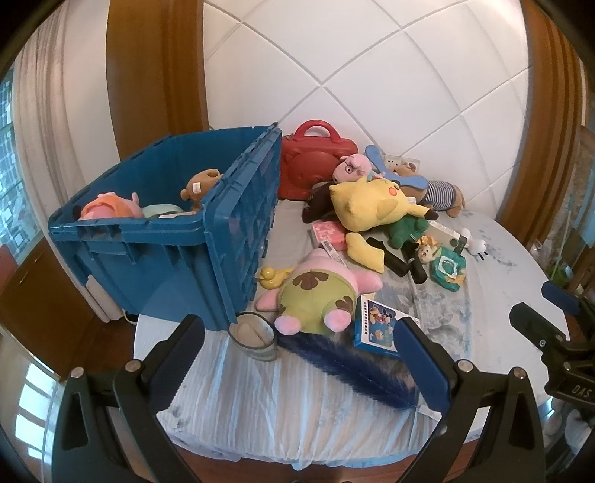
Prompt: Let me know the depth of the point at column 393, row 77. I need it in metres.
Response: 0.603 metres

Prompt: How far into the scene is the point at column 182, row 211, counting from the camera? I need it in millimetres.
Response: 545 millimetres

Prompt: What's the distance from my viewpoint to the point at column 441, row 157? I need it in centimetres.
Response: 78.1 centimetres

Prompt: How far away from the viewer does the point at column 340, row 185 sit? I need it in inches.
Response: 23.4 inches

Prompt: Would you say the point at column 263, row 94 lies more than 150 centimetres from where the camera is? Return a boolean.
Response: false

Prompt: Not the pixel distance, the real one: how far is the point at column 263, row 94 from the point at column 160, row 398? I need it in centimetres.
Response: 90.1 centimetres

